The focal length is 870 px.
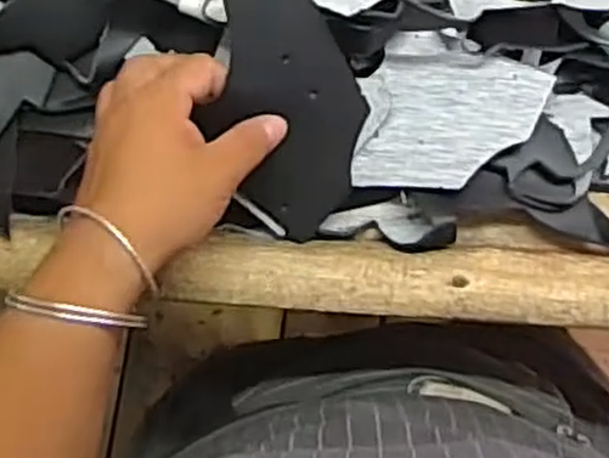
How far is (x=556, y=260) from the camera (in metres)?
0.46

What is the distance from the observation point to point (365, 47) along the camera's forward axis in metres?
0.47

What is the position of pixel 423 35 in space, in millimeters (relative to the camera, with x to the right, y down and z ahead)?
(68, -110, 488)

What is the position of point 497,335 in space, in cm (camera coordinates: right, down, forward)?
(15.0, 8.3, 67.5)

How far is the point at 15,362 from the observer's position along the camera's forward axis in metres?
0.38

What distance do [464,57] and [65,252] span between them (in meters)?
0.24

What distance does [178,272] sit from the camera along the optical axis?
0.46 meters

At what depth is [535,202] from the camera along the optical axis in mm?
477

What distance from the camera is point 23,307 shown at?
392 millimetres

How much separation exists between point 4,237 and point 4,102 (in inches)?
3.51

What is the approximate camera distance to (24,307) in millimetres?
392

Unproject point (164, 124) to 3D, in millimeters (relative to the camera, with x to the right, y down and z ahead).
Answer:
(-67, -50, 416)

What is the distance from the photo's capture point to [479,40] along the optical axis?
47.4 cm

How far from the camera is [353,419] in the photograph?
0.35 metres

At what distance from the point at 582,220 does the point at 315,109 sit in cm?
16.0

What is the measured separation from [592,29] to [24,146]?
1.091 feet

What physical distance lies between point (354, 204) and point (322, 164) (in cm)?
2.9
